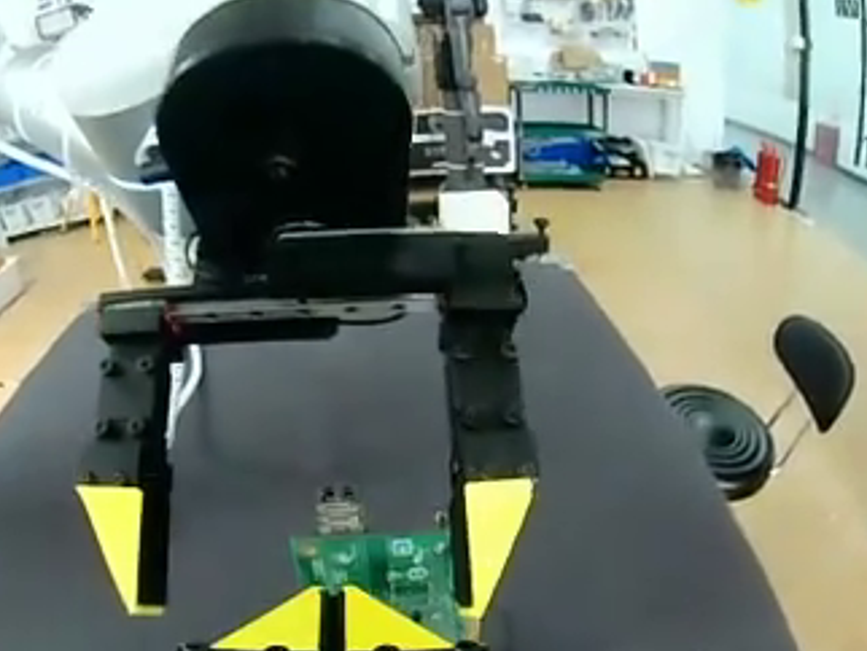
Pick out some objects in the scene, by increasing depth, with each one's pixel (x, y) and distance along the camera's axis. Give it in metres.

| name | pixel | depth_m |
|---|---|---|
| green circuit board | [410, 574] | 0.199 |
| black office chair | [736, 442] | 0.930 |
| white box | [459, 211] | 2.248 |
| red fire extinguisher | [768, 173] | 3.033 |
| white box | [663, 160] | 3.508 |

